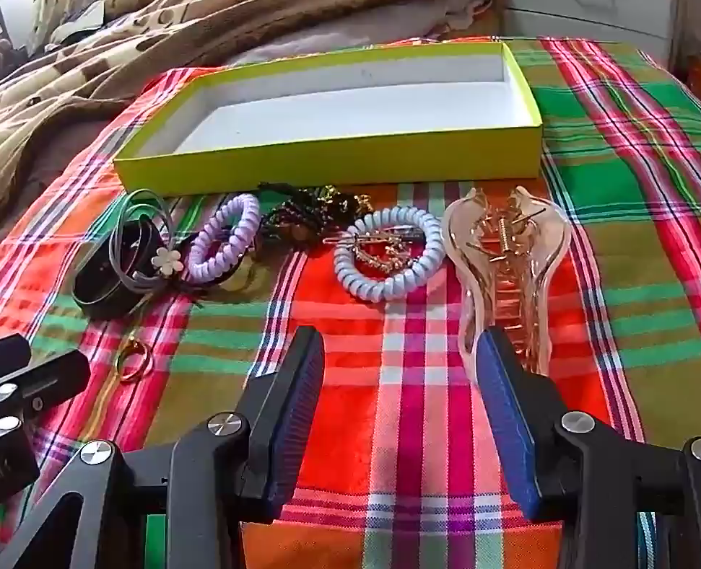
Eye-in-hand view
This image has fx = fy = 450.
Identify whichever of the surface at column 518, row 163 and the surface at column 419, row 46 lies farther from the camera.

The surface at column 419, row 46

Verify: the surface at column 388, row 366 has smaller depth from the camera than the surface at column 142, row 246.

Yes

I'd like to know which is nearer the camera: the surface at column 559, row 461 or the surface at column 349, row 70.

The surface at column 559, row 461

